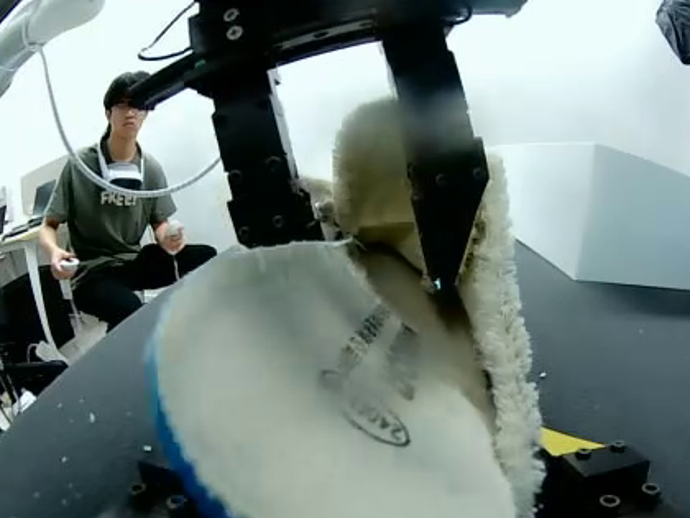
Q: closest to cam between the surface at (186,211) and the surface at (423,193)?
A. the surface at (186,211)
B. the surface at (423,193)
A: B.
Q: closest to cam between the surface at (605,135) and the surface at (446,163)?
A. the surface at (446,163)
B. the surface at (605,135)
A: A.
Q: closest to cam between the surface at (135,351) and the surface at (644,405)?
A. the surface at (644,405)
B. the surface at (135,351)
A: A.
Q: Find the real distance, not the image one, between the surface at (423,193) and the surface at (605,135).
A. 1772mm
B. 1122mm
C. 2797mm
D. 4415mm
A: A.
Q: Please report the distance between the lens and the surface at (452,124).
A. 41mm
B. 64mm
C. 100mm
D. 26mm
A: C.
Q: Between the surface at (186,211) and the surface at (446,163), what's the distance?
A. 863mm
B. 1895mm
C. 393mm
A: B.
